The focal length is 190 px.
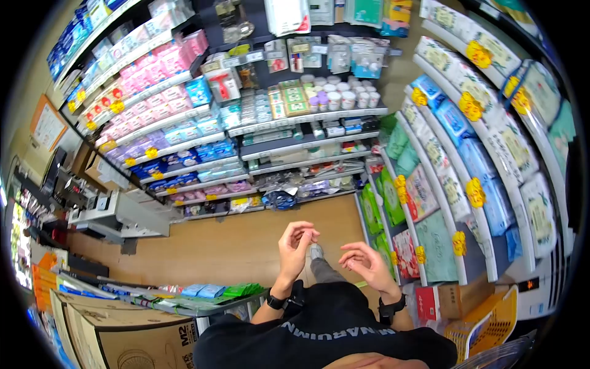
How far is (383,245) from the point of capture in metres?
1.29

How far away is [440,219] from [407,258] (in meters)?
0.46

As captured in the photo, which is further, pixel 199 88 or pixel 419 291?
pixel 419 291

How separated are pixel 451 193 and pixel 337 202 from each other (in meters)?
1.26

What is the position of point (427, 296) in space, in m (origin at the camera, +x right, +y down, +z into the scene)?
(0.747, 0.618, 0.704)

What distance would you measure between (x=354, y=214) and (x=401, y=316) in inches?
57.58

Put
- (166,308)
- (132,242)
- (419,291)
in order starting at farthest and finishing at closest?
(132,242) → (419,291) → (166,308)

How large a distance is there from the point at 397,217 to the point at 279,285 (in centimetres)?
108.4

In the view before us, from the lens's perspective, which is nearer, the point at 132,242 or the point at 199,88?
the point at 199,88

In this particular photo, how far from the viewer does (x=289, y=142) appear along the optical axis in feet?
3.70

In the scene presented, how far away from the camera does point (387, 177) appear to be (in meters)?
1.22

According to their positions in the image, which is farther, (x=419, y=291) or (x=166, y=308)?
(x=419, y=291)

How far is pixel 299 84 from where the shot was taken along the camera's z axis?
1018mm

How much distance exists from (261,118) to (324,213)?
1.16 metres

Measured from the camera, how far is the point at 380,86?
3.760ft

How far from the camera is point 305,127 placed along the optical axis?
1134 millimetres

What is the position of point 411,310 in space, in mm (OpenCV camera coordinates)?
(806, 852, 874)

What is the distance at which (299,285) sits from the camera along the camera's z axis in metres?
0.63

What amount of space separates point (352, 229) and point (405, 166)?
3.115 ft

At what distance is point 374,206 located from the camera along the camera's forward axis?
55.18 inches

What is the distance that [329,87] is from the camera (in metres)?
0.91

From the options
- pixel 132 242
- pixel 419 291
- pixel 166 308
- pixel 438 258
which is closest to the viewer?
pixel 166 308

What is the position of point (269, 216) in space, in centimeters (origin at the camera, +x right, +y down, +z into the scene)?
(-21.5, 31.8, 181.5)
